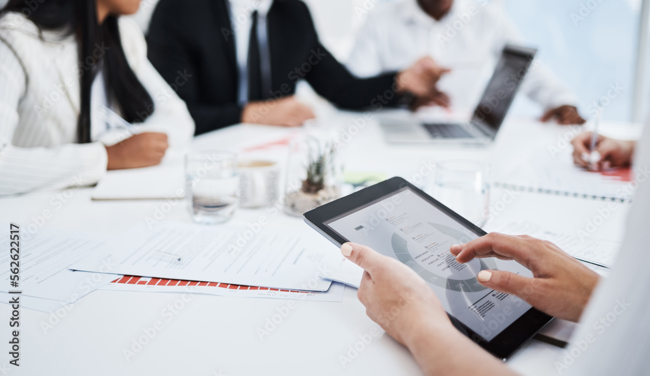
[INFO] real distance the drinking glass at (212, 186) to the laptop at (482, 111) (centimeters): 74
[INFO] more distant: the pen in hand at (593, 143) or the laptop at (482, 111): laptop
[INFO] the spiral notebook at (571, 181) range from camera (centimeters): 87
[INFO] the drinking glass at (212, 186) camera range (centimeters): 73
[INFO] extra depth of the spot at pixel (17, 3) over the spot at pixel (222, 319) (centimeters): 43
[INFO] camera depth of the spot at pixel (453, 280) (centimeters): 55
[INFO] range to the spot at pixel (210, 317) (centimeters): 54
